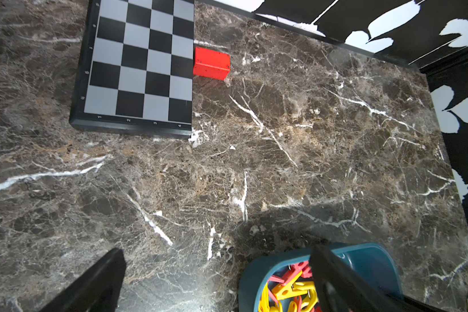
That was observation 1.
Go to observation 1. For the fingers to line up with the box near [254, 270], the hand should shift 0.050 meters right.
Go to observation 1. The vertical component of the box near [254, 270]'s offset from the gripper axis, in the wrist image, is 0.156 meters down.
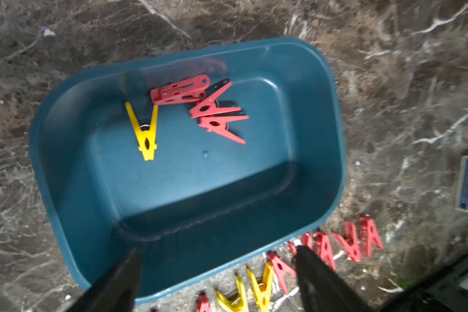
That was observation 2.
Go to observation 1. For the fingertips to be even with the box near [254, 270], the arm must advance 0.090 meters.
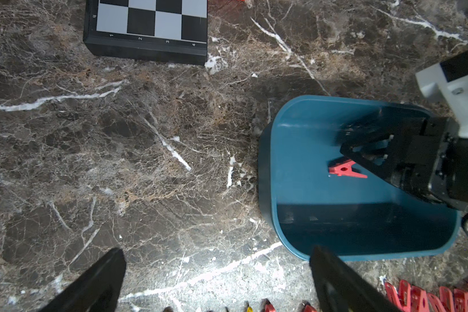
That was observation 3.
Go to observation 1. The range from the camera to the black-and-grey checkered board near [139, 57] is 0.259 meters.
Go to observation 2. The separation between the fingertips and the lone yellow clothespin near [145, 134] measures 0.129 meters.
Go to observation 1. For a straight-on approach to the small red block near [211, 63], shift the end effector 0.006 meters left and 0.062 meters up.
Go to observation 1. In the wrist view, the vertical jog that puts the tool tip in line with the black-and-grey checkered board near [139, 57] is 0.071 meters up.
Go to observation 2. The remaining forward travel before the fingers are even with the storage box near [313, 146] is 0.127 meters.
